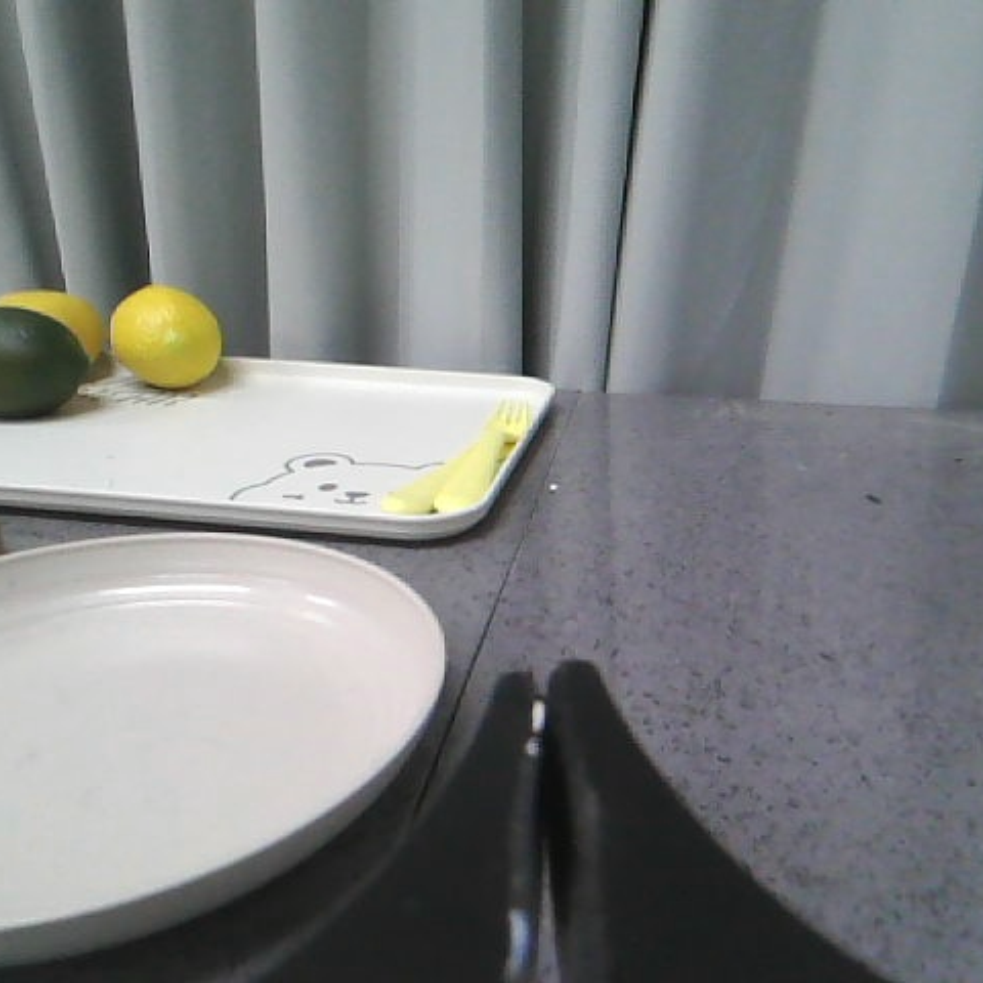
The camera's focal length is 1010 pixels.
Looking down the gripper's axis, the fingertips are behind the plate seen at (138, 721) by 16.3 cm.
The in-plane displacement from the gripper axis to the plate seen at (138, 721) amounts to 12.6 cm left and 11.0 cm down.
